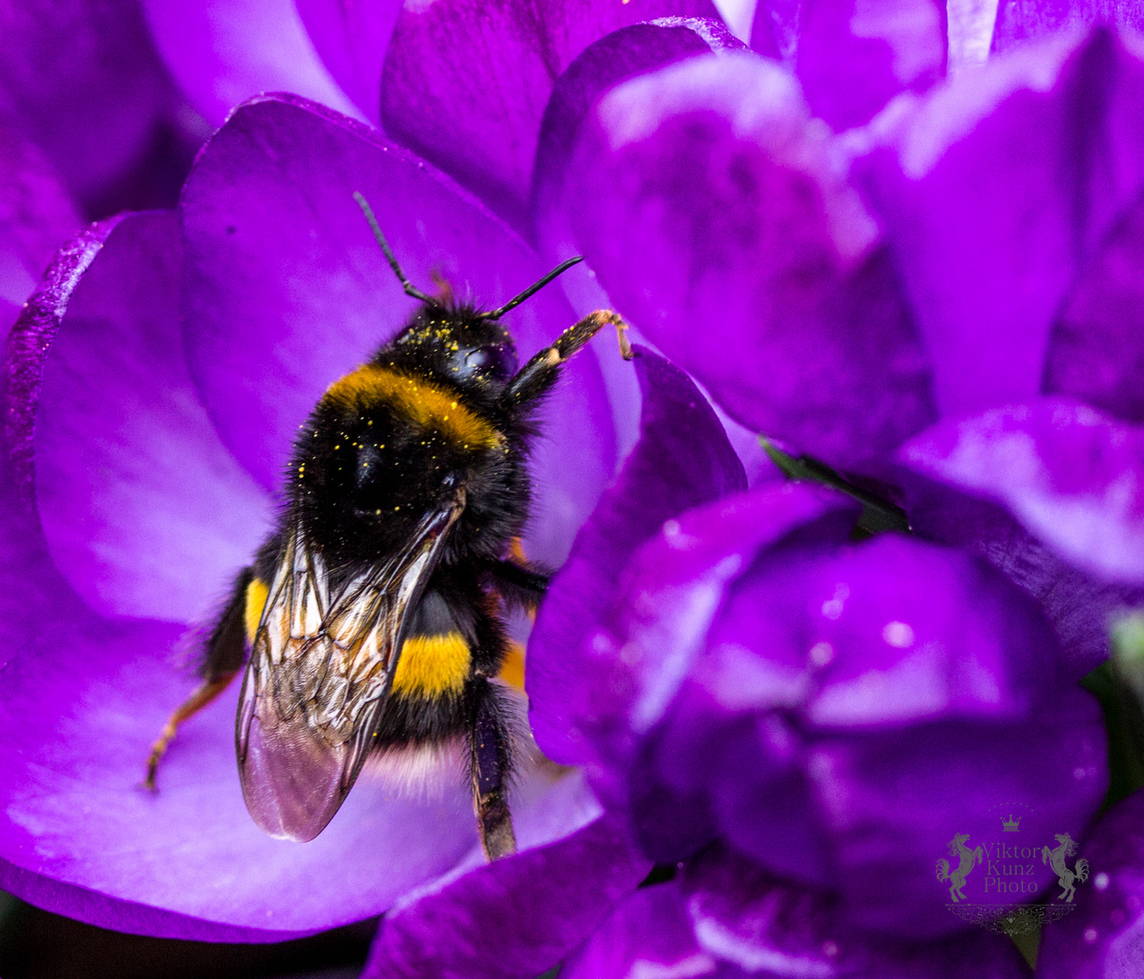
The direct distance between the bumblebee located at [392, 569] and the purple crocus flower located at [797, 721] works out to 0.02 m.
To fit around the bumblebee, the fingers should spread 0.01 m.
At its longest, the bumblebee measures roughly 0.02 m.
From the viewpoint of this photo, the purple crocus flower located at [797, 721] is 0.05 m away.
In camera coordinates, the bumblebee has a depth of 0.07 m.
